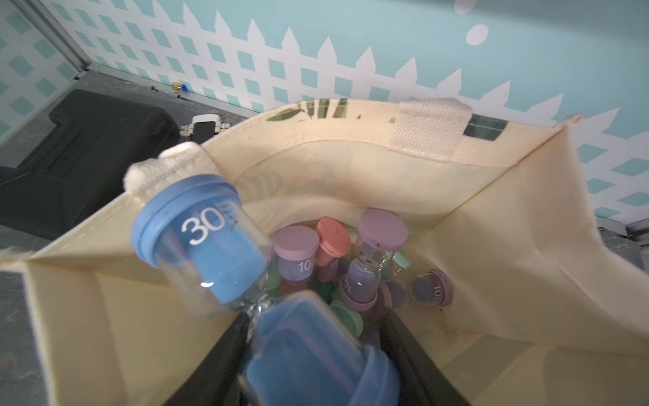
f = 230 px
Pick the farther one: the spot at pixel (573,272) or the spot at pixel (413,94).

the spot at pixel (413,94)

How far is the spot at pixel (573,272) away from the spot at pixel (413,94)?

29.4 cm

Which one is closer up, the spot at pixel (492,333) or the spot at pixel (178,235)?

the spot at pixel (178,235)

Is the spot at pixel (86,381) nearer to the camera than the spot at pixel (53,75), or the other way round?

the spot at pixel (86,381)

Depth estimate for the spot at pixel (205,185), please.

9.1 cm

